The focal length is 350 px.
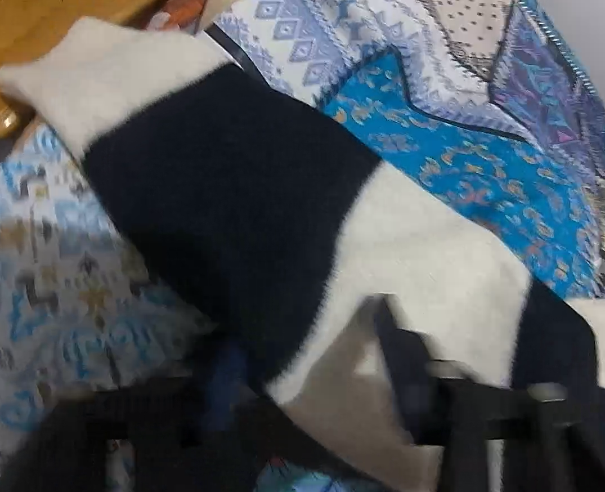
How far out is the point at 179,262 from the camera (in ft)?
0.34

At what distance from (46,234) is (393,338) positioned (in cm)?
11.1

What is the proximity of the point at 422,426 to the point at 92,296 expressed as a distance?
97 millimetres

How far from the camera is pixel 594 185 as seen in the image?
0.30 m

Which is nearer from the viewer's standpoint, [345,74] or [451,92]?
[345,74]

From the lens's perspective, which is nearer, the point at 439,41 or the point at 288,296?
the point at 288,296

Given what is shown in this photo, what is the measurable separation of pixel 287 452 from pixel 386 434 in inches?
1.63

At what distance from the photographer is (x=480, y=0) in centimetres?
30.7

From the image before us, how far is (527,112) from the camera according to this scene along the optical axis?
29.4 cm

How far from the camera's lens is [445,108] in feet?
0.91

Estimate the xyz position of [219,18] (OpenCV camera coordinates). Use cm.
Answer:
(-4.6, -12.2, 15.4)

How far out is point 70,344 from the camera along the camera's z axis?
0.274 feet

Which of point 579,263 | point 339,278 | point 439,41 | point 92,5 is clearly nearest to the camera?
point 339,278

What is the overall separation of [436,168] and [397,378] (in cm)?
18.6

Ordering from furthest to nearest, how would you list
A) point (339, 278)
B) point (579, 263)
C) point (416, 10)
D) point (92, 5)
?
1. point (416, 10)
2. point (579, 263)
3. point (92, 5)
4. point (339, 278)

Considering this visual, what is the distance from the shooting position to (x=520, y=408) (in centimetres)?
6.4

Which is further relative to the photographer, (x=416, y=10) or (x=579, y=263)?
(x=416, y=10)

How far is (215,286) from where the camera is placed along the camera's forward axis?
10.6 centimetres

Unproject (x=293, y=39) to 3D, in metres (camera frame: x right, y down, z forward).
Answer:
(-0.006, -0.123, 0.181)

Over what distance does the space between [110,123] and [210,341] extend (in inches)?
3.24

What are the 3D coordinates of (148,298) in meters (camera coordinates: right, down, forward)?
(-0.047, 0.017, 0.098)

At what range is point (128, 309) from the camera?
9.4cm
